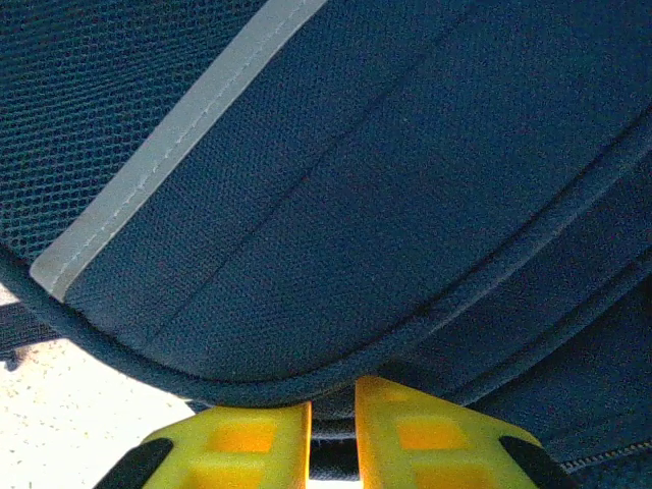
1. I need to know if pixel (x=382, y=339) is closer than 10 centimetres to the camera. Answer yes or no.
Yes
